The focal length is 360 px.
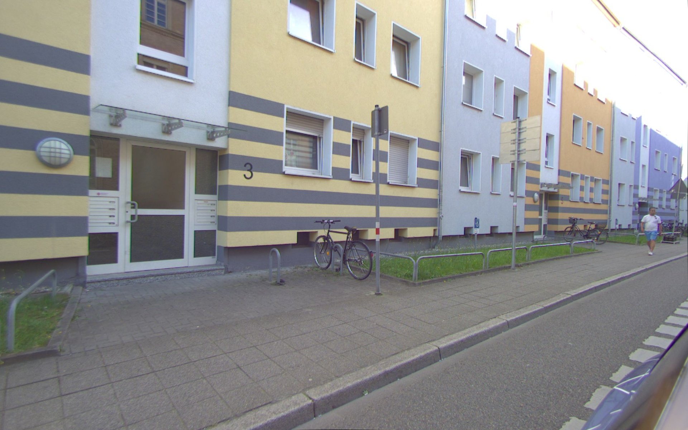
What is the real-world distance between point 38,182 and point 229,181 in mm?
2676

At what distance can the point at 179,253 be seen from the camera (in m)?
6.39

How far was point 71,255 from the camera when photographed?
5.02 m

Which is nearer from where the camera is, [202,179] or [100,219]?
[100,219]

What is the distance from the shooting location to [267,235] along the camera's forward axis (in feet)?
23.2

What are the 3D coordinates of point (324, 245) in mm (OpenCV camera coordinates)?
(-318, 695, 7439)

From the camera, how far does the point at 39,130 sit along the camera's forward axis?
15.5ft

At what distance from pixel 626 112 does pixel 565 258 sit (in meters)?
17.8

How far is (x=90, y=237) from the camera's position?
552cm

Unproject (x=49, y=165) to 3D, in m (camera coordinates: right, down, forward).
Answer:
(-3.94, -0.60, 4.84)

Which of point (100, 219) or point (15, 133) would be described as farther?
point (100, 219)

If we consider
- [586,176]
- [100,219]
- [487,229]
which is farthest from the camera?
[586,176]

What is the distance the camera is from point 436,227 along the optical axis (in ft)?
36.2

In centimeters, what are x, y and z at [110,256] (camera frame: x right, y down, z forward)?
(-365, 70, 566)

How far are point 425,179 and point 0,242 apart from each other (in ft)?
30.1

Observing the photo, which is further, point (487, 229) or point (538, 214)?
point (538, 214)

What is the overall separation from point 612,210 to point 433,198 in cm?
1675

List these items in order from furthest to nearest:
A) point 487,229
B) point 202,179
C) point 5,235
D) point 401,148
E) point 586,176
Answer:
1. point 586,176
2. point 487,229
3. point 401,148
4. point 202,179
5. point 5,235

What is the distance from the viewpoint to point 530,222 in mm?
14660

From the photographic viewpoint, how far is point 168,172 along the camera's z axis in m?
8.06

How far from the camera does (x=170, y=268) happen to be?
6.21 m

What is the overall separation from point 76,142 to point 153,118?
1.11 m

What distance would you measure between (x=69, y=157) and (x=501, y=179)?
42.4 ft
